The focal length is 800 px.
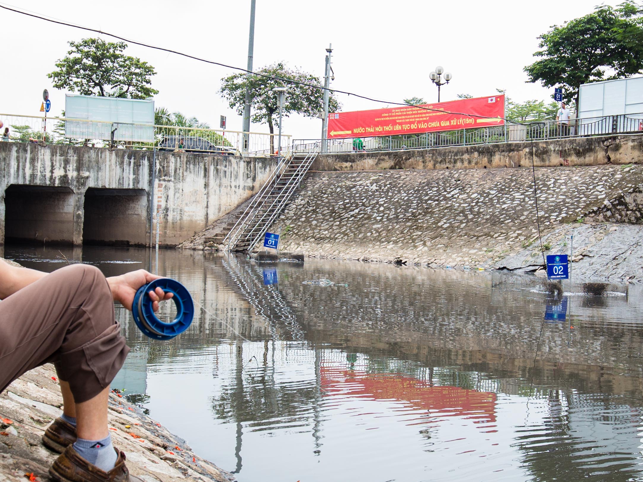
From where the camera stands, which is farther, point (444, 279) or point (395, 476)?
point (444, 279)

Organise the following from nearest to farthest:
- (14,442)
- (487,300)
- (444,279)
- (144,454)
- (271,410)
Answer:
(14,442)
(144,454)
(271,410)
(487,300)
(444,279)

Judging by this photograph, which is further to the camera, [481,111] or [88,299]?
[481,111]

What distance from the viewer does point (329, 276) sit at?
58.6 feet

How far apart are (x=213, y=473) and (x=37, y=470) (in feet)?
5.17

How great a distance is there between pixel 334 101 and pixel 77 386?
50.9 meters

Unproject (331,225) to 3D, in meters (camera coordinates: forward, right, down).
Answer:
(27.49, 0.38, -0.54)

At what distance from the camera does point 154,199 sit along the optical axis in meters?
28.3

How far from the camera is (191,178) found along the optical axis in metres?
29.6

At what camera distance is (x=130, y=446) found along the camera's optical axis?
12.5 ft

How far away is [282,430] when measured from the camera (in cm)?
515

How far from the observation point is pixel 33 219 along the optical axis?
99.4 ft

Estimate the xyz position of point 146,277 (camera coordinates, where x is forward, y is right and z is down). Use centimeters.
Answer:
(297, -64, 13)

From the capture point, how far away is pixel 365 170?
30.2m

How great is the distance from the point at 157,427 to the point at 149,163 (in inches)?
970

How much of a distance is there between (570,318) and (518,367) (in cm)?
415

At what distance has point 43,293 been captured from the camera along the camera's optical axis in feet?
8.13

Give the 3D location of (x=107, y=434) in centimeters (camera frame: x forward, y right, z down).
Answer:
(271, -71, 65)

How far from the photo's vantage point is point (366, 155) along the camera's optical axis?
30.5 metres

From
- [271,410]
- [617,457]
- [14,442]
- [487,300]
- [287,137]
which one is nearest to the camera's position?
[14,442]

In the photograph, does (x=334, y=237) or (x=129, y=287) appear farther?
(x=334, y=237)

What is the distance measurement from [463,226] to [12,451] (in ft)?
72.4

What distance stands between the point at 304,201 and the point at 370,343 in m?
21.3
